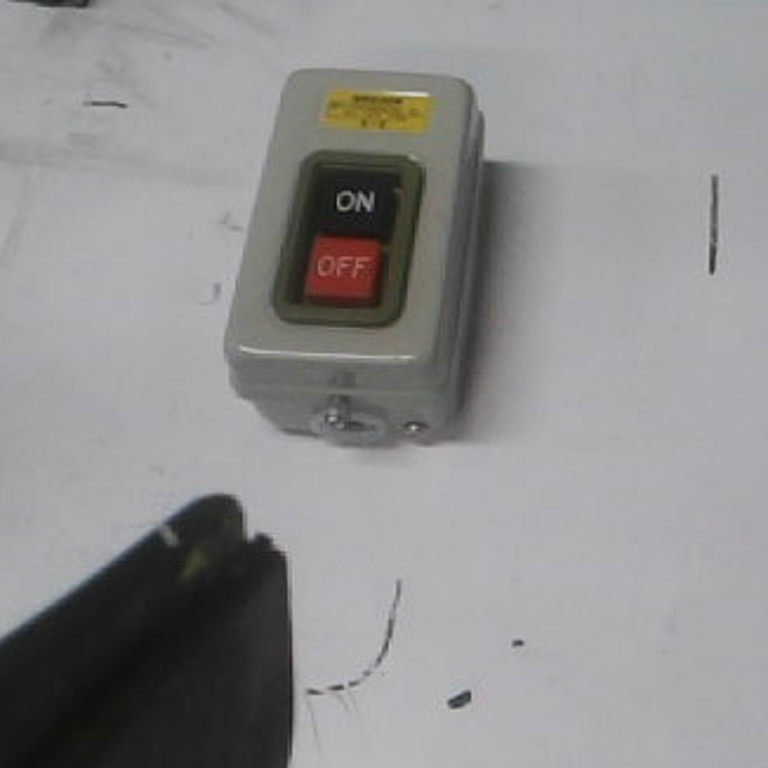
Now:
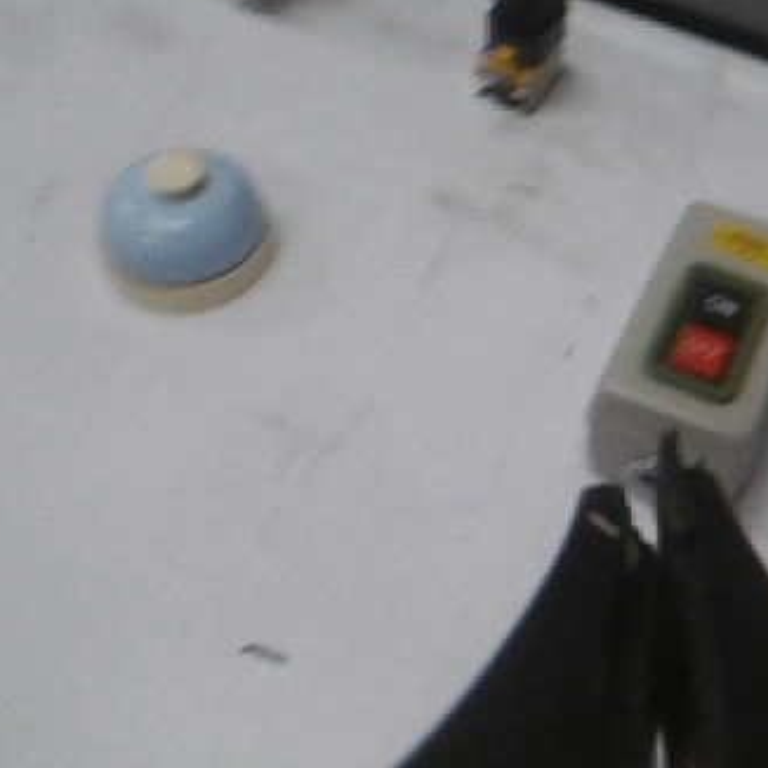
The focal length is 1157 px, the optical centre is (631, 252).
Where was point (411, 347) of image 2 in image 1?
[4, 361]
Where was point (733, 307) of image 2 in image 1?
[373, 197]
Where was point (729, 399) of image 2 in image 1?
[393, 317]
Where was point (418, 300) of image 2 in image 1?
out of view
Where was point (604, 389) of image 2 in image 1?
[235, 353]
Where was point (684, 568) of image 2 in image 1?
on the gripper
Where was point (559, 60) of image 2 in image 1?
out of view
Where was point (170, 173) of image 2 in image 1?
out of view
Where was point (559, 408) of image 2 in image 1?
[218, 373]
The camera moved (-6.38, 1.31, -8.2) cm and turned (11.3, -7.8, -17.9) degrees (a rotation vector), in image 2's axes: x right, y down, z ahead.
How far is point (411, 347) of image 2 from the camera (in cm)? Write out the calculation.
Same point in image 1: (4, 361)
Lens distortion: small
Without the rotation = (4, 361) rotated by (-11.3, 7.8, 17.9) degrees = (145, 411)
Parallax in x = 145 − 411 = -266 px
Pixels from centre = 145 − 631 = -486 px
Depth = (focal length × move right − pixels from centre × move ahead) ÷ parallax = (1157 × (-6.38) − (-486) × (-8.2)) ÷ (-266) = (-7381.66 − 3985.2) ÷ (-266) = -11366.86 ÷ (-266) = 42.7 cm
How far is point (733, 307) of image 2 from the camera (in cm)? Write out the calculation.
Same point in image 1: (373, 197)
Lens distortion: small
Without the rotation = (373, 197) rotated by (-11.3, 7.8, 17.9) degrees = (525, 370)
Parallax in x = 525 − 733 = -208 px
Pixels from centre = 525 − 631 = -106 px
Depth = (focal length × move right − pixels from centre × move ahead) ÷ parallax = (1157 × (-6.38) − (-106) × (-8.2)) ÷ (-208) = (-7381.66 − 869.2) ÷ (-208) = -8250.86 ÷ (-208) = 39.7 cm
